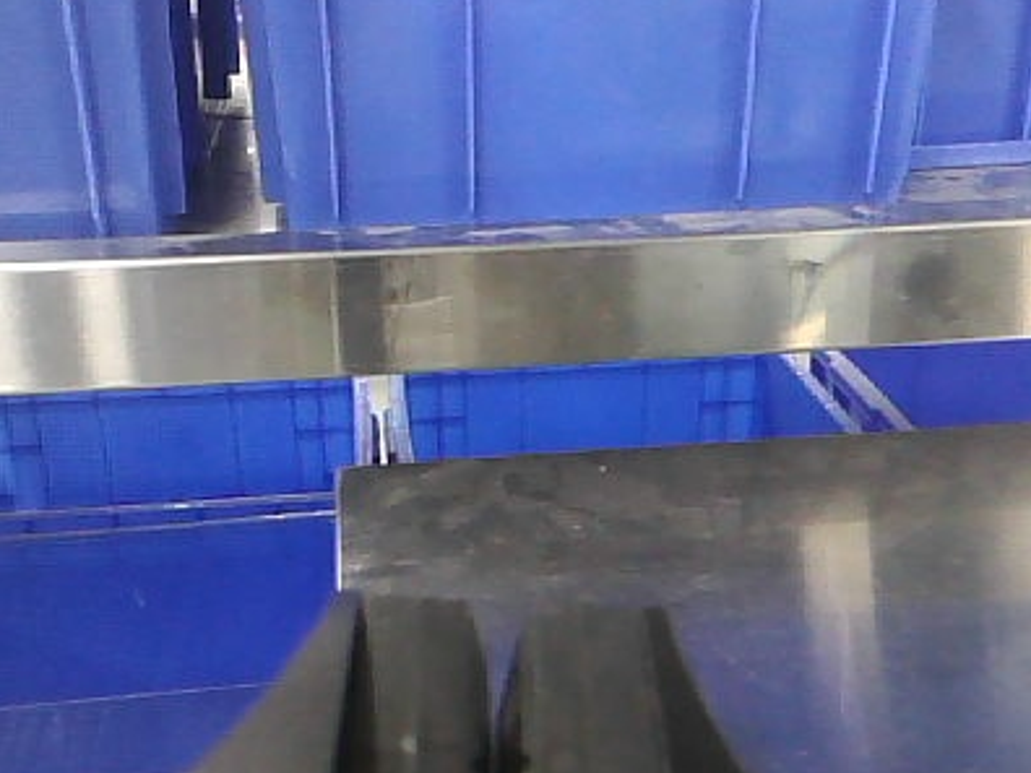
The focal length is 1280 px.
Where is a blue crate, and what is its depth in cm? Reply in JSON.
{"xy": [498, 35], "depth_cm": 61.0}
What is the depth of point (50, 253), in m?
0.566
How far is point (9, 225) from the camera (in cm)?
59.1
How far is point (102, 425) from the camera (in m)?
1.435
